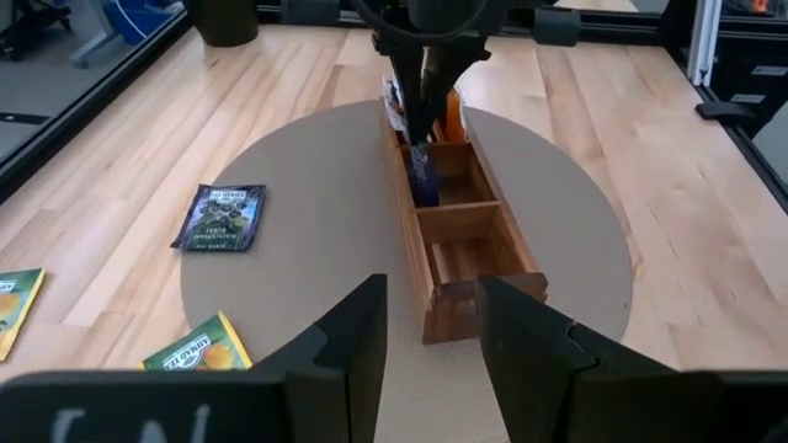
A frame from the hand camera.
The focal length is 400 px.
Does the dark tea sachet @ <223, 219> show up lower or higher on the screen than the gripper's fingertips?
higher

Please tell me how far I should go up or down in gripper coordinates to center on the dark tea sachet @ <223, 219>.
down 2.3 inches

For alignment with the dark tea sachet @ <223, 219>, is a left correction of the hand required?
yes

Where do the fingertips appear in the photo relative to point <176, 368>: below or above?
above

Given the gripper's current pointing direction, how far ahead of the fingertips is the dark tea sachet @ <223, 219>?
approx. 8.9 inches

